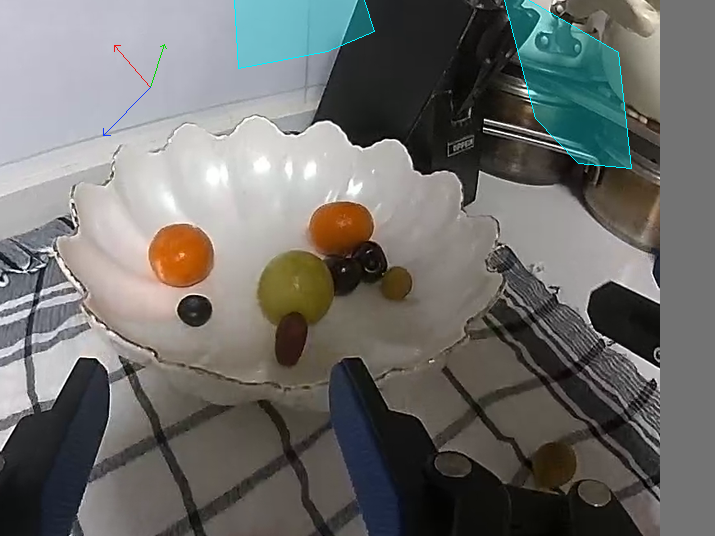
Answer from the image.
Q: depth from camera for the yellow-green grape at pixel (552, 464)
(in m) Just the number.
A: 0.249
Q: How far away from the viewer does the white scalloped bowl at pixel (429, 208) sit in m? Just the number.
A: 0.382
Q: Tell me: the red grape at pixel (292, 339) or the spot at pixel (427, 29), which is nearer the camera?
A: red grape at pixel (292, 339)
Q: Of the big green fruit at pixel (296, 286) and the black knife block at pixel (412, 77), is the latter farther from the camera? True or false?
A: True.
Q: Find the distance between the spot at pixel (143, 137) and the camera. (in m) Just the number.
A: 0.419
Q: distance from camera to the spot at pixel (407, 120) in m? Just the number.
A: 0.406
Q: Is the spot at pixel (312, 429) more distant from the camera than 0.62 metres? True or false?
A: False.
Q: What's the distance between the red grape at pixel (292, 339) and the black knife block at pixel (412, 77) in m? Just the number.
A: 0.234
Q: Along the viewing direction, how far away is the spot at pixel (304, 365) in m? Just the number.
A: 0.300
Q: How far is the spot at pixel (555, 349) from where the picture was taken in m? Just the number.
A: 0.343
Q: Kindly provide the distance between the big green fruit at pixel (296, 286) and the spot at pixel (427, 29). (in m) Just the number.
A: 0.222
